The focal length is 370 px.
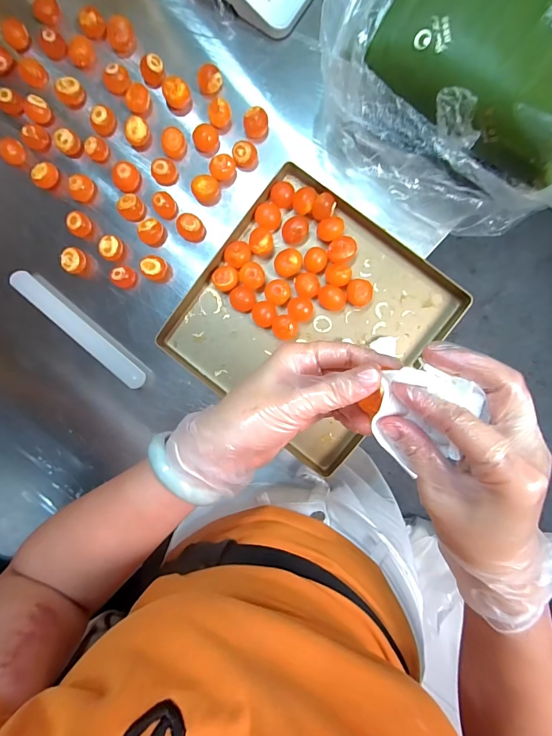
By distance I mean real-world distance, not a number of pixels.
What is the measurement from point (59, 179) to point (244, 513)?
49.3 cm

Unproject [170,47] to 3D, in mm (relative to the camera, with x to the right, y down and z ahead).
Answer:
(-199, -605, 693)

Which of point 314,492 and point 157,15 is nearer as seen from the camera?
point 314,492

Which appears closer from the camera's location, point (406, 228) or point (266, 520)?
point (266, 520)

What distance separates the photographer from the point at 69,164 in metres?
0.537

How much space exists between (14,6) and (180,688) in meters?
0.810

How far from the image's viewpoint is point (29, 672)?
0.200 m

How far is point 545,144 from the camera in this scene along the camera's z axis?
1.082 ft

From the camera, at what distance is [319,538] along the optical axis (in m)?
0.364

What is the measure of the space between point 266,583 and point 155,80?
59.1 centimetres

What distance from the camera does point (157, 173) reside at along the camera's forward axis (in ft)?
1.518

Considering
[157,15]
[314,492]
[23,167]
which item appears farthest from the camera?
[157,15]

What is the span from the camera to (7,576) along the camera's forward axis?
0.276 metres

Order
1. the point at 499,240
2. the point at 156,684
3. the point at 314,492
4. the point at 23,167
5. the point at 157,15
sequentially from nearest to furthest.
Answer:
the point at 156,684
the point at 314,492
the point at 23,167
the point at 157,15
the point at 499,240

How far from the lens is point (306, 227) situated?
0.455 metres

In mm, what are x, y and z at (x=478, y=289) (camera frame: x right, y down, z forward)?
(713, -276, 1290)

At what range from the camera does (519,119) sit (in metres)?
0.330

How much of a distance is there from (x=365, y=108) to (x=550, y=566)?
425 millimetres

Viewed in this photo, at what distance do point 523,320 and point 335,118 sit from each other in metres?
1.263

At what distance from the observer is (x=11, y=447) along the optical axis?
53.0 centimetres

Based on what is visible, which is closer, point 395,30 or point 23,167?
point 395,30

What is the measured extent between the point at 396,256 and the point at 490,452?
338mm

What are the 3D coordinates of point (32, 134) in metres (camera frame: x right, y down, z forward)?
(-0.316, -0.303, 0.477)
